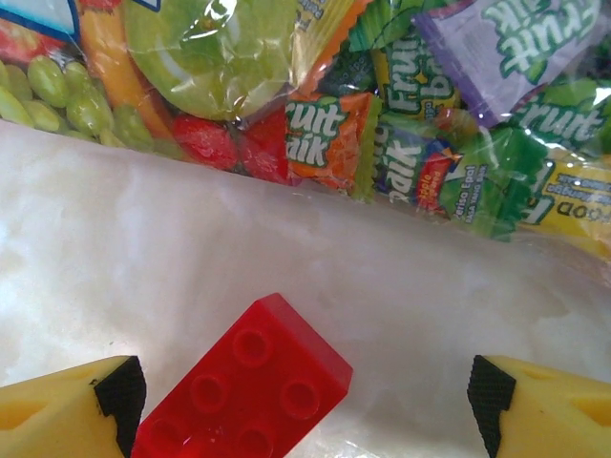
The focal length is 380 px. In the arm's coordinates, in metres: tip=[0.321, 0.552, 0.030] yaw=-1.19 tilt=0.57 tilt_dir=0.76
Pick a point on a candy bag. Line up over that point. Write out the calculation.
Candy bag: at (315, 106)
Where the gripper would land: (308, 374)
Error right in the picture ≈ 0.005 m
Error up in the picture ≈ 0.064 m
Picture right, in the arm's axes = (cos(yaw), sin(yaw)) = (cos(-1.19), sin(-1.19)) = (0.372, -0.928)
Picture up, in the arm's axes = (-sin(yaw), cos(yaw)) = (0.928, 0.372)
Move = error right × picture right + error up × picture up = 0.005 × (0.372, -0.928) + 0.064 × (0.928, 0.372) = (0.061, 0.019) m
Target = tip + move = (0.321, 0.552) + (0.061, 0.019) = (0.382, 0.571) m
Length of the move = √(0.061² + 0.019²) = 0.064 m
Already lined up (within 0.02 m)? 0.064 ≥ 0.02, so no
